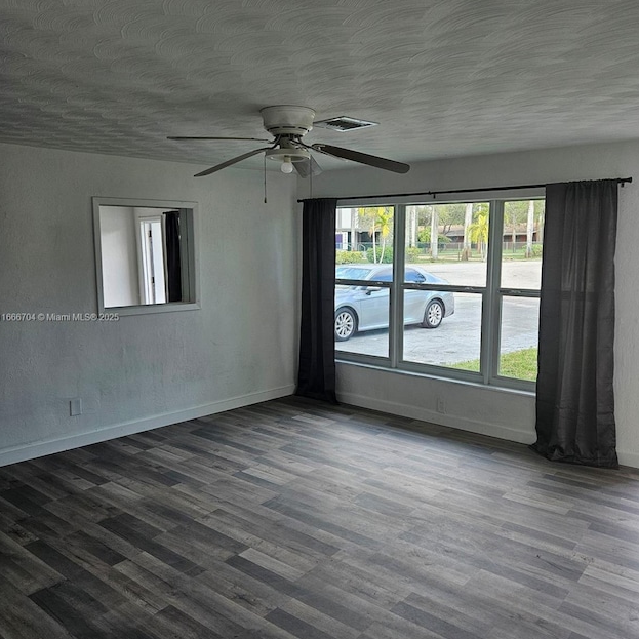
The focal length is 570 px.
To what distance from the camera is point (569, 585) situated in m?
2.80

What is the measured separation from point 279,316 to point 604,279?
3179 mm

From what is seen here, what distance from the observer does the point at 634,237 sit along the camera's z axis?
4.13 metres

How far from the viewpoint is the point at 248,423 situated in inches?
209

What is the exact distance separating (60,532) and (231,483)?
3.66 ft

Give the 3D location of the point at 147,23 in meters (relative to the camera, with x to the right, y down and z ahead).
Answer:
(-0.58, -0.99, 1.91)

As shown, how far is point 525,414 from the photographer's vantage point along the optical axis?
4.72 metres

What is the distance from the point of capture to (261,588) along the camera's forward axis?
2.78m

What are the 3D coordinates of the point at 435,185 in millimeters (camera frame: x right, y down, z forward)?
(1028, -1192, 5080)

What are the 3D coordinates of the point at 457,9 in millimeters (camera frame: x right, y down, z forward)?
(436, -974, 1800)

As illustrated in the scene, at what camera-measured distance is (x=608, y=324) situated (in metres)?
4.20

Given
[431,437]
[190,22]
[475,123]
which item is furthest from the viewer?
[431,437]

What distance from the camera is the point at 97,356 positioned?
4700 millimetres

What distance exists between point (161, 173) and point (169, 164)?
117mm

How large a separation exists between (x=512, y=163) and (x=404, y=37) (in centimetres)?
289

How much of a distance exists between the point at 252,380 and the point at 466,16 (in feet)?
14.9

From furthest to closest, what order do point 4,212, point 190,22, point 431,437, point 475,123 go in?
point 431,437
point 4,212
point 475,123
point 190,22

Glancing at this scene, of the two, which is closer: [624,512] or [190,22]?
[190,22]

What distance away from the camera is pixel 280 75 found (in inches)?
96.9

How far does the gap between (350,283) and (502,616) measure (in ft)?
12.5

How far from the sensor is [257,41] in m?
2.07

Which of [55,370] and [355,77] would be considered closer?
[355,77]

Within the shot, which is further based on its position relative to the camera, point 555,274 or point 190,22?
point 555,274
